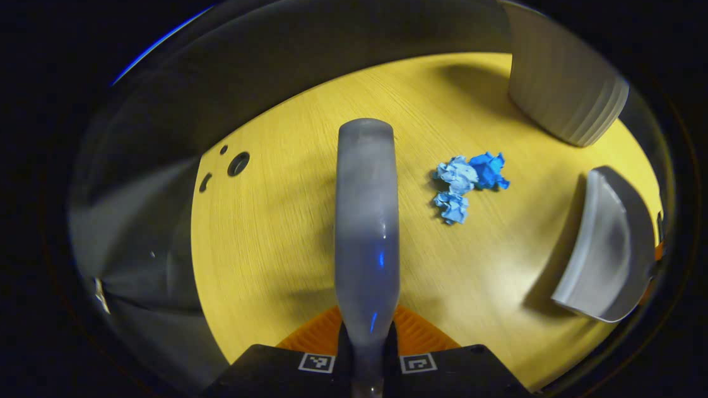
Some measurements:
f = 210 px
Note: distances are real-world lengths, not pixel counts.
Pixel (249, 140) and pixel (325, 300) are 331 mm apart.
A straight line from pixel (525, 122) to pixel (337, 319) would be 359 mm long.
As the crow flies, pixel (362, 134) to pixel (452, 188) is 106 mm.
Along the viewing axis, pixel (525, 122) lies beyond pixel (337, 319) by 95 mm.
